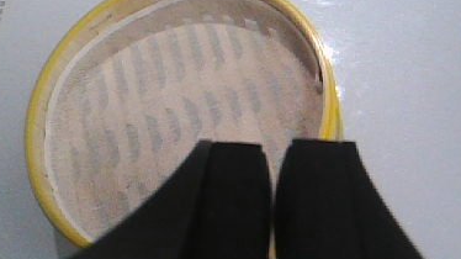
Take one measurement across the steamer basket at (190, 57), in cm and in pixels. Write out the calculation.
True size ≈ 21.9 cm
Edge pixels: (26, 144), (320, 41)
Apparent size = √((320 − 26)² + (144 − 41)²) = 312 px
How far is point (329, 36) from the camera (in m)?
0.507
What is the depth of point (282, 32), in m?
0.472
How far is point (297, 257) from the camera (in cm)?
8.0
